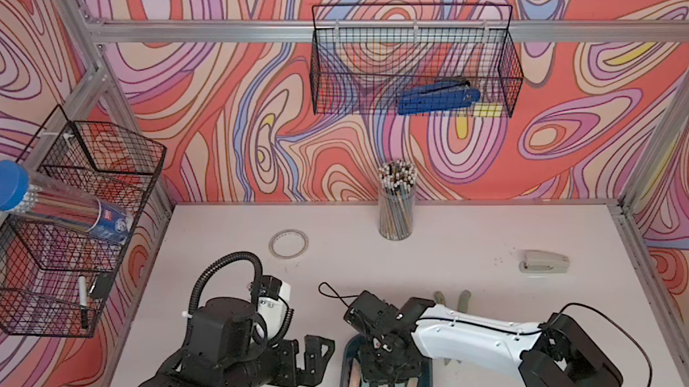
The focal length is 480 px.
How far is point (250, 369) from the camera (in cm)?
59.0
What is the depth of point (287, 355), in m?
0.63
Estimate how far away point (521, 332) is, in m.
0.56
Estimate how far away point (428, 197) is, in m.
1.26
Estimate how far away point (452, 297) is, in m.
1.05
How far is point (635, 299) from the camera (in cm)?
105.9
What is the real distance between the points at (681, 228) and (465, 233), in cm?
47.4
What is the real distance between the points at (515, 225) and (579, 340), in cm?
66.9
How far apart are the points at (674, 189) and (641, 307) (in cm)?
28.4
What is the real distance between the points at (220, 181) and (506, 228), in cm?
72.5
